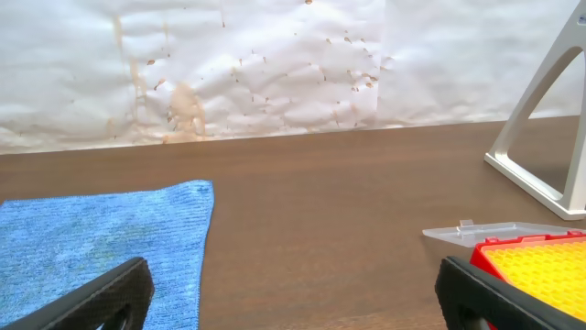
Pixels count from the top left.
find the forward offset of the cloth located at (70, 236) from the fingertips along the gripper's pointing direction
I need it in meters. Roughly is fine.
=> approximately 0.19 meters
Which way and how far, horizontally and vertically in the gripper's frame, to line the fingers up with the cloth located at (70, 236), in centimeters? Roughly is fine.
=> 28 centimeters left / 16 centimeters down
